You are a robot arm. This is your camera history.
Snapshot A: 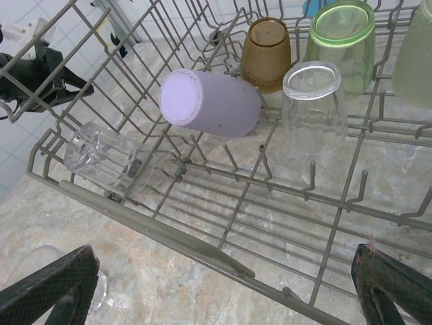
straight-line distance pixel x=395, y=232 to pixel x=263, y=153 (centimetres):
17
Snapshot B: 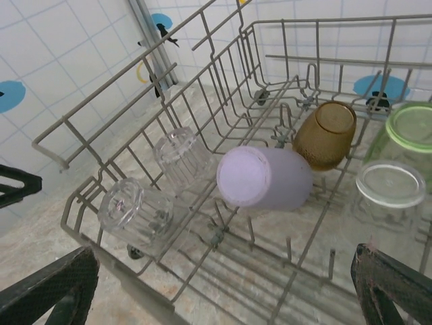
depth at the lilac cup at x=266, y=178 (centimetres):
25
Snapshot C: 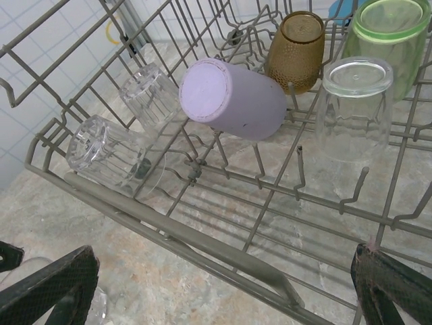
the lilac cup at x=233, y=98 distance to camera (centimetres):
24
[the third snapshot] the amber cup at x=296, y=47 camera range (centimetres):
29
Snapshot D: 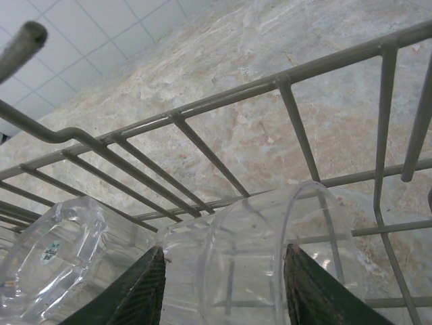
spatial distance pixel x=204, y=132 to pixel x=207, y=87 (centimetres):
8
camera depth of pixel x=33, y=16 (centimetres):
47
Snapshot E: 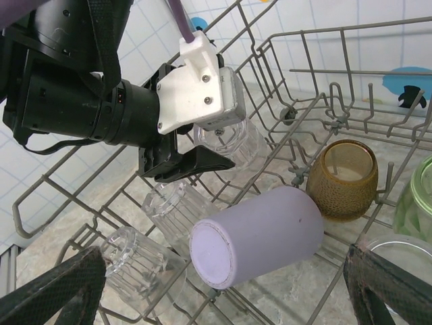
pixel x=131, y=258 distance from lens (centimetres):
27
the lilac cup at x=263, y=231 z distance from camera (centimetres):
23
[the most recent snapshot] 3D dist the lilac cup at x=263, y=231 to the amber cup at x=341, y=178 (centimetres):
10
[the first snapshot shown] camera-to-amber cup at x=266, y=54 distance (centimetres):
33
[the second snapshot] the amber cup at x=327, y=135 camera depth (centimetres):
31
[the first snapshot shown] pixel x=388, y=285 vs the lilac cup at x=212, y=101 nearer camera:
pixel x=388, y=285
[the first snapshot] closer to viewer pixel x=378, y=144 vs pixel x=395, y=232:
pixel x=395, y=232
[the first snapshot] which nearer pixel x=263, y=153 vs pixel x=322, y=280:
pixel x=322, y=280
